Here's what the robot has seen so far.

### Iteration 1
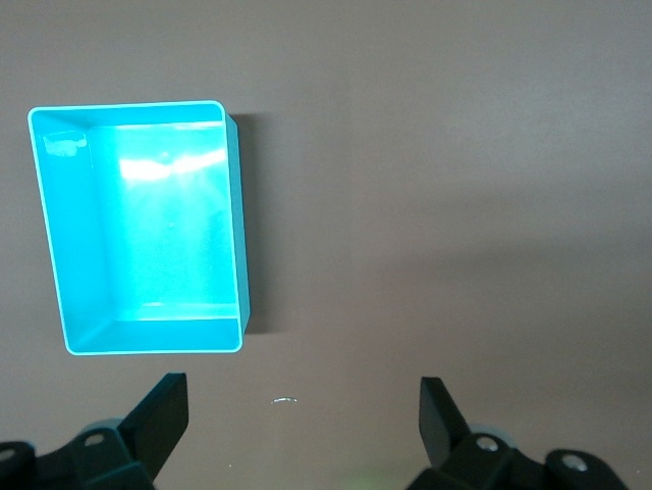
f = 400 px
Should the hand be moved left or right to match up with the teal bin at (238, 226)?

left

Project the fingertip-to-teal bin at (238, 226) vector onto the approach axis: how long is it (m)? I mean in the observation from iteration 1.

0.397


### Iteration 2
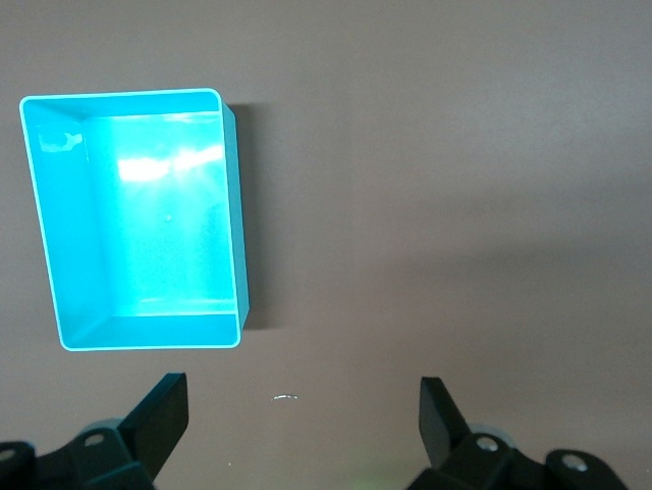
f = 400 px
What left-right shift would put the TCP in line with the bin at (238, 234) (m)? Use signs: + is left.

+0.117

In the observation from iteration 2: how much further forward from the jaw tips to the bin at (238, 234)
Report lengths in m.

0.388

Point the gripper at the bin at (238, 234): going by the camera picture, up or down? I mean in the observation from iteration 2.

up

